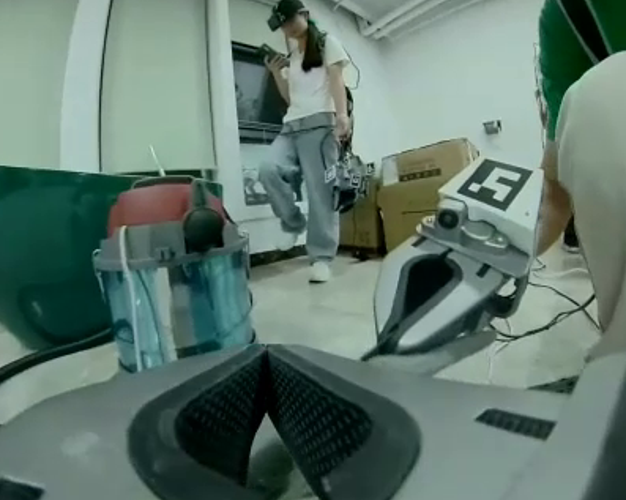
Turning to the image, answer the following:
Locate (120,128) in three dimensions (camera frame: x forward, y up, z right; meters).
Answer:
(1.070, 0.769, -1.182)

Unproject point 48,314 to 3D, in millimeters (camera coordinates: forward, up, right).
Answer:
(436, -222, -772)

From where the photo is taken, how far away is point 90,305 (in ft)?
1.811

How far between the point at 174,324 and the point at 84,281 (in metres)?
0.511

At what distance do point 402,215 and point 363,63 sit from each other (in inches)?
84.93

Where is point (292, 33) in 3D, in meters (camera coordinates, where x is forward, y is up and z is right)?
(0.983, 1.141, -0.052)

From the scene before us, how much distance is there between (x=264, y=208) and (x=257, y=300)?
32.34 inches

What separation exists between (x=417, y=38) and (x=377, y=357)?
11.791 ft

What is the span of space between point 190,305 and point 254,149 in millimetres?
1840

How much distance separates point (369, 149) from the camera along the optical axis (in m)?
2.435

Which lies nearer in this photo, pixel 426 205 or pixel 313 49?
pixel 313 49

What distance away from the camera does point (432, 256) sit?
0.680ft

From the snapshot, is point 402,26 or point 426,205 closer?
point 426,205

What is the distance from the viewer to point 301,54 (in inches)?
41.35

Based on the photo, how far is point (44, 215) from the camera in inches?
15.38

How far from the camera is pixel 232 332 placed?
16.39 inches

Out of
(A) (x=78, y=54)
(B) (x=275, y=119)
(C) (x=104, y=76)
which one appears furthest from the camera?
(B) (x=275, y=119)

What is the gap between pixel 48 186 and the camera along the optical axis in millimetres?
383

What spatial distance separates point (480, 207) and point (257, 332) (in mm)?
706

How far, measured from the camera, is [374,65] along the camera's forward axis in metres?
2.507

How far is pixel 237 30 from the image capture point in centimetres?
152.4

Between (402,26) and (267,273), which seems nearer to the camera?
(267,273)

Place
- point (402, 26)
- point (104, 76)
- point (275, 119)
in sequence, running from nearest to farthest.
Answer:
point (104, 76) → point (275, 119) → point (402, 26)
